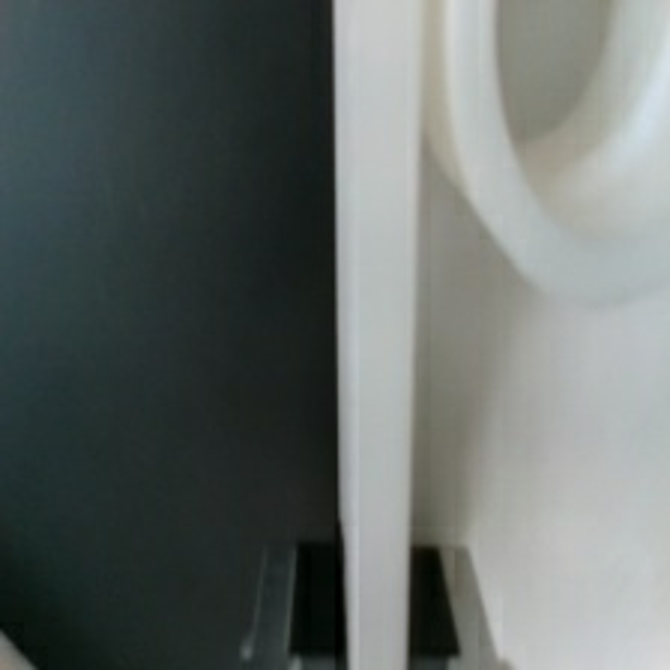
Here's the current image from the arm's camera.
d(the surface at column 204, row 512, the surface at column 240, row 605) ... 0.6 in
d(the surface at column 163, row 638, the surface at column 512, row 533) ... 3.4 in
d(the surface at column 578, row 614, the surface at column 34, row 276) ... 4.7 in
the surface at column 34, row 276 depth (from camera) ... 4.1 in
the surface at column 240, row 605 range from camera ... 4.6 in
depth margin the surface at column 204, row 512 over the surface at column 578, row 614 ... 1.0 in
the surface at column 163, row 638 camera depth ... 4.8 in
